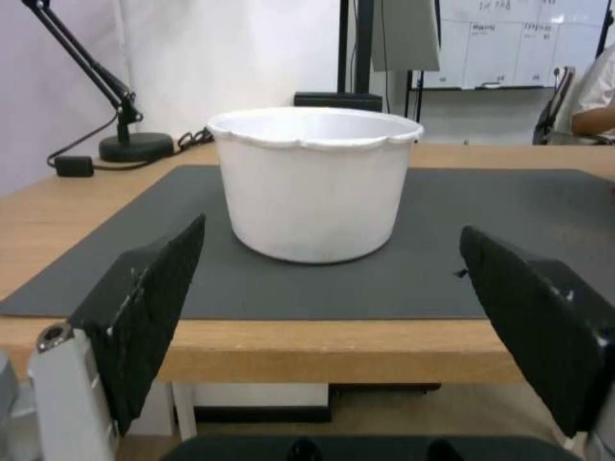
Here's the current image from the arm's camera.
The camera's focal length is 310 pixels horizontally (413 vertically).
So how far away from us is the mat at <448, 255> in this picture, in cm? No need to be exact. 32 cm
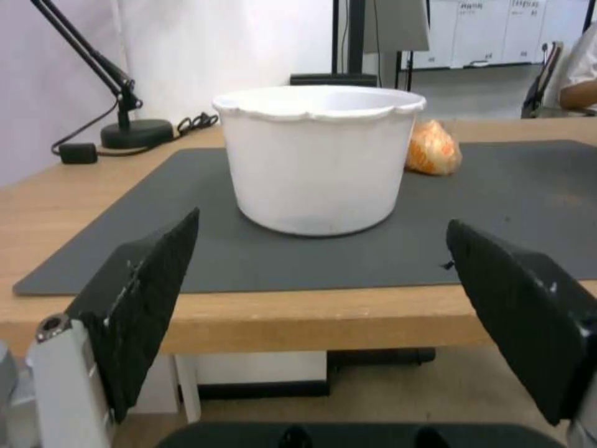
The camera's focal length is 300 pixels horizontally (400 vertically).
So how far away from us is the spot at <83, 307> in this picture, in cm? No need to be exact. 8 cm
